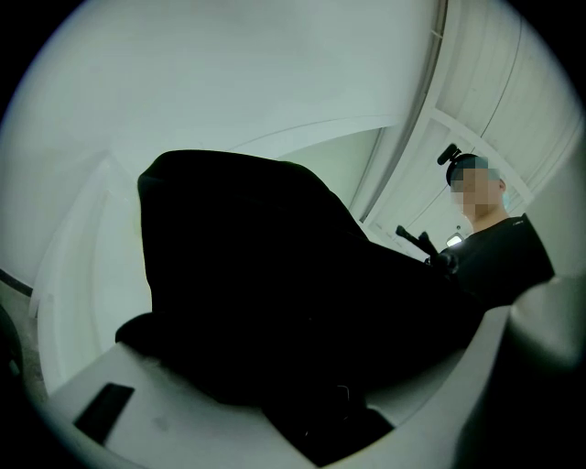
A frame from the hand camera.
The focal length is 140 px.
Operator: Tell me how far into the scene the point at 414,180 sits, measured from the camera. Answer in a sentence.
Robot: The point at 414,180 appears at a camera distance of 1.336 metres.
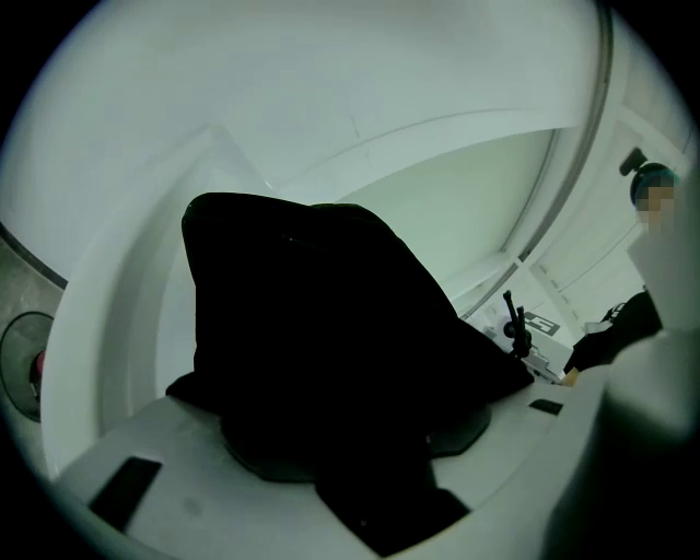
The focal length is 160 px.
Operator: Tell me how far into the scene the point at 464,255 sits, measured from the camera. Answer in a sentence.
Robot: The point at 464,255 appears at a camera distance of 1.295 metres.
